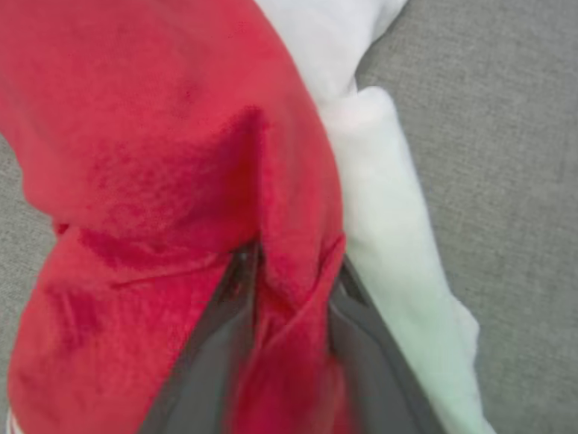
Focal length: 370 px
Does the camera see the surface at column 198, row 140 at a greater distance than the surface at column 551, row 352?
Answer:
no
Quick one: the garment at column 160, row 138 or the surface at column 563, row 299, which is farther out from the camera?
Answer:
the surface at column 563, row 299
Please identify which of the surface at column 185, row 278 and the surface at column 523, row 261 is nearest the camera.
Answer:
the surface at column 185, row 278
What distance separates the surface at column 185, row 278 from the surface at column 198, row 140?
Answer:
about 3.9 cm
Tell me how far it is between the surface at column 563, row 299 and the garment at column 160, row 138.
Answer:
about 13.7 cm
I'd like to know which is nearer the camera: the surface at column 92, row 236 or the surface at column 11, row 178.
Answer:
the surface at column 92, row 236
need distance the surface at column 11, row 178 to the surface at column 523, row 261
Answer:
about 18.9 cm
